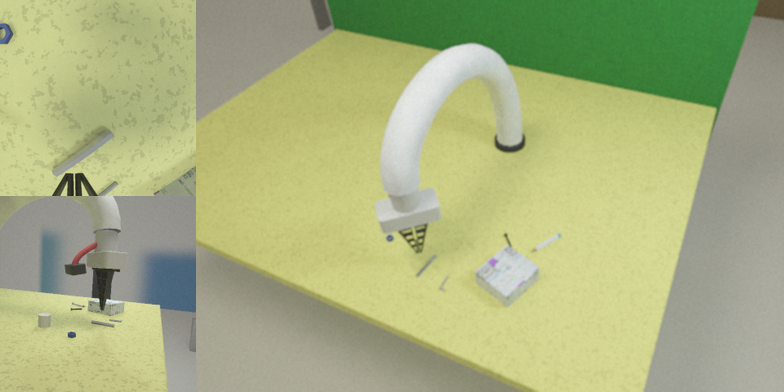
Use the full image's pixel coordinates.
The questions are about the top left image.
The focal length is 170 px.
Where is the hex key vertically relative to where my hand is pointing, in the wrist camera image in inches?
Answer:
2.3 in down.
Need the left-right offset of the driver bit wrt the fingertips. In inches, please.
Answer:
0.3 in to the right.
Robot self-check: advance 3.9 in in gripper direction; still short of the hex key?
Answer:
No.
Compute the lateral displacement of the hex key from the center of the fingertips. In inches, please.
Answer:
1.5 in to the right.
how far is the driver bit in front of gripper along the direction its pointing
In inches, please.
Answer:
1.4 in.
